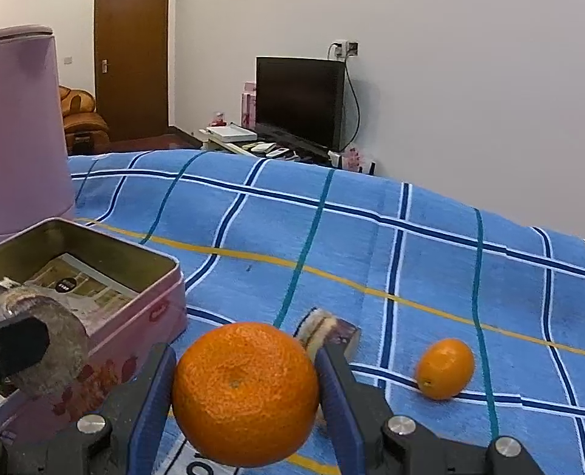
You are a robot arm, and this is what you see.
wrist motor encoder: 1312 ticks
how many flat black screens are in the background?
There is one black screen.
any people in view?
No, nobody is in view.
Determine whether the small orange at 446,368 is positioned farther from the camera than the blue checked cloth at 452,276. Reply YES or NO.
NO
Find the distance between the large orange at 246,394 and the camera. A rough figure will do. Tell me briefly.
It's about 10 cm away.
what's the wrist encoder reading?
1312 ticks
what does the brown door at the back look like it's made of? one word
wood
